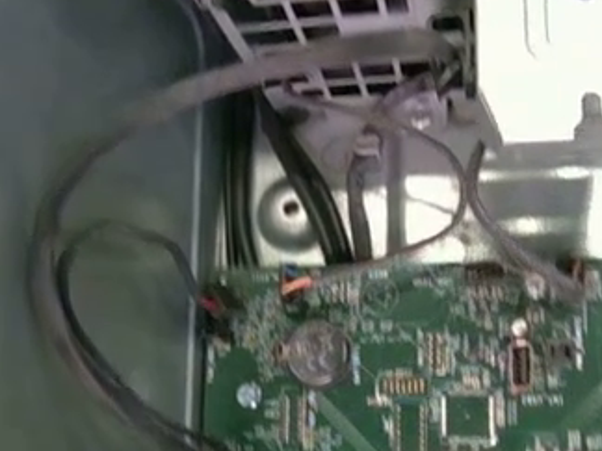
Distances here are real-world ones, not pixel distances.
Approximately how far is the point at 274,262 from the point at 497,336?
0.09m

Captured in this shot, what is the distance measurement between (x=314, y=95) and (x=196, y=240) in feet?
0.21

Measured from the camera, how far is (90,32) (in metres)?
0.19

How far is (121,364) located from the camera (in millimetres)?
198

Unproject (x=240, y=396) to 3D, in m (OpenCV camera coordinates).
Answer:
(-0.020, 0.057, 0.242)

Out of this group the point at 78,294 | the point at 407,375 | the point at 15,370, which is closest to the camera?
the point at 15,370

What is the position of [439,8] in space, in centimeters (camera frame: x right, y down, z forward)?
(3.7, -5.7, 20.2)

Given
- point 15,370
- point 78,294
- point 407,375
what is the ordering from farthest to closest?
point 407,375, point 78,294, point 15,370

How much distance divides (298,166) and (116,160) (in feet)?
0.28

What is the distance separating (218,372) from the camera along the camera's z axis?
0.25 m

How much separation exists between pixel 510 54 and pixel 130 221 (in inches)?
4.28

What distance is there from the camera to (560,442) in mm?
216

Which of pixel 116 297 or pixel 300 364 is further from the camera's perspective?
pixel 300 364

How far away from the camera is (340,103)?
26.7 centimetres

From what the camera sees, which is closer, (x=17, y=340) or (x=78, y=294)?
(x=17, y=340)

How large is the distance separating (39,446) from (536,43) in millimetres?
140

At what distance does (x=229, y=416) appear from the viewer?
243 mm

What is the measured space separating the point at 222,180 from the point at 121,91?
0.07 metres

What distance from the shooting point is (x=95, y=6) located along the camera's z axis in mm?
196

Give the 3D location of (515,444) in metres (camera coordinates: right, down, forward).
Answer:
(0.067, 0.068, 0.219)

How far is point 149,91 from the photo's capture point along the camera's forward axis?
0.23 m

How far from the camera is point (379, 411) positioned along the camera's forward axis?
0.23 meters

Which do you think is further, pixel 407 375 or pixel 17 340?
pixel 407 375
